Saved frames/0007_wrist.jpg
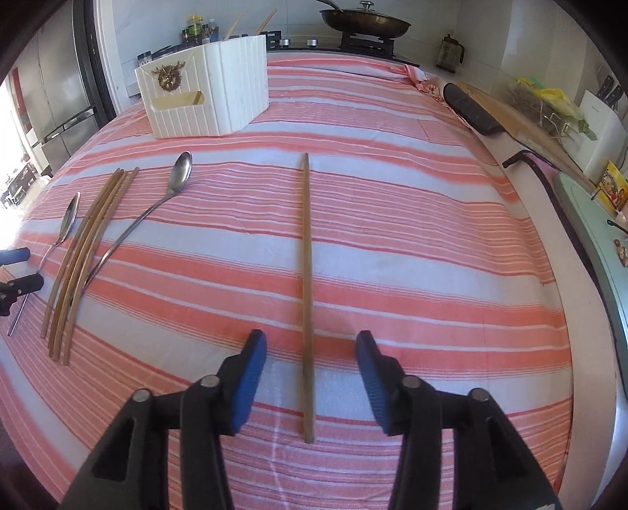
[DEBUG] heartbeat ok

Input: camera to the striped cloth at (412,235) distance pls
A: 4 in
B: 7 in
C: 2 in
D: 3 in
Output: B
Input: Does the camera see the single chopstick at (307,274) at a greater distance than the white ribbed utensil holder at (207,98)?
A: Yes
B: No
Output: B
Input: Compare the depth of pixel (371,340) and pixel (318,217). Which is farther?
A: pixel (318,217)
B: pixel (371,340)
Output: A
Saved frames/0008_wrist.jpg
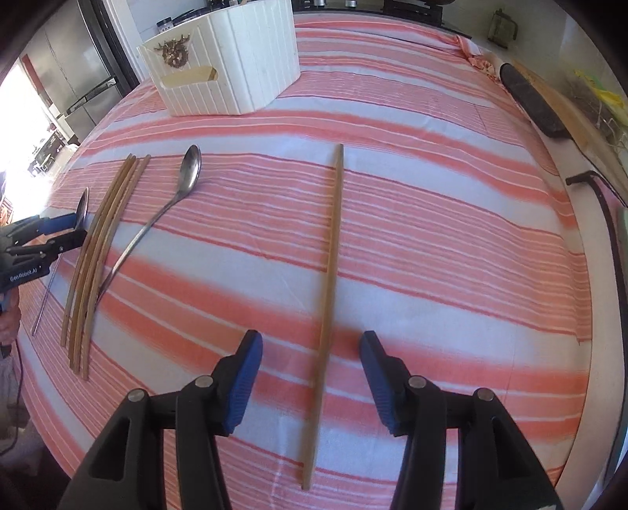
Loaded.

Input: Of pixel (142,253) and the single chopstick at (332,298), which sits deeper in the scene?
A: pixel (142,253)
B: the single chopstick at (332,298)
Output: A
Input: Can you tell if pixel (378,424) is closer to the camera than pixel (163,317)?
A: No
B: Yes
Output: B
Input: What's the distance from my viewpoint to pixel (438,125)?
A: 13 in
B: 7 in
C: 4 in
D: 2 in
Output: B
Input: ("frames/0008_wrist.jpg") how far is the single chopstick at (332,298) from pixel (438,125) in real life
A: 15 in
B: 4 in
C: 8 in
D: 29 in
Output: C
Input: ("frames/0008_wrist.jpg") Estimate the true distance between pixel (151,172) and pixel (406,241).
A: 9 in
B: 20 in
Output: A
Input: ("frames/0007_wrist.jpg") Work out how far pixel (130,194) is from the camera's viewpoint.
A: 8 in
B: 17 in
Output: A
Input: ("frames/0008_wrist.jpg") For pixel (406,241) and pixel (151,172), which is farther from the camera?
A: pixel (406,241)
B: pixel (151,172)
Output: B
